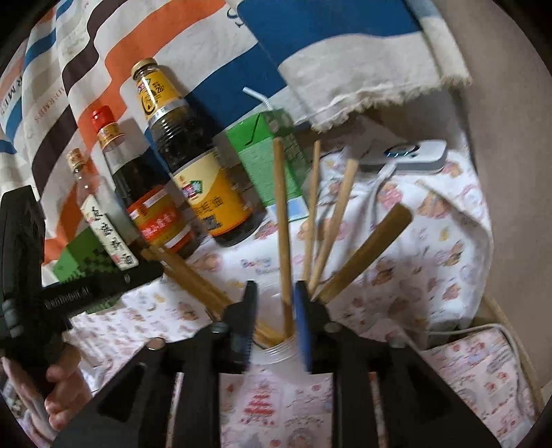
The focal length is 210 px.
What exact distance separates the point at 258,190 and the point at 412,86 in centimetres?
16.9

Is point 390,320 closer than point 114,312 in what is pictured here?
Yes

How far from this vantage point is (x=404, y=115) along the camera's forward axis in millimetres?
203

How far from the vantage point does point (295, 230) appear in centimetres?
20.0

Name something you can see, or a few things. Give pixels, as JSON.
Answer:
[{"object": "clear cup", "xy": [276, 348]}, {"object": "striped cloth", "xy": [345, 52]}]

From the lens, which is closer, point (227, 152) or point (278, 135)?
point (278, 135)

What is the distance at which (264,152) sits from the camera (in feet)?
0.573

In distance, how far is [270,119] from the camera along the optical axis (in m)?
0.167

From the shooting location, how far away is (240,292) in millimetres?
241

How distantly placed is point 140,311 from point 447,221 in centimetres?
46.0

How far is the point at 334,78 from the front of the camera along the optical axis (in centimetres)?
10.1

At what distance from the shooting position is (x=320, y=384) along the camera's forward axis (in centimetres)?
18.3

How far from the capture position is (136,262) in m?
0.278

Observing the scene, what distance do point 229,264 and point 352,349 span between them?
0.580ft

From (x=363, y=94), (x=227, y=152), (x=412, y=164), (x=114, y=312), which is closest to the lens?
(x=363, y=94)

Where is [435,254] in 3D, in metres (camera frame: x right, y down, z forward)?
(0.186, 0.026, 0.195)

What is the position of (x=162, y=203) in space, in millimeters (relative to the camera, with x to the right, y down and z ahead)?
(-148, -37, 245)

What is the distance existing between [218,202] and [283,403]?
23.2cm
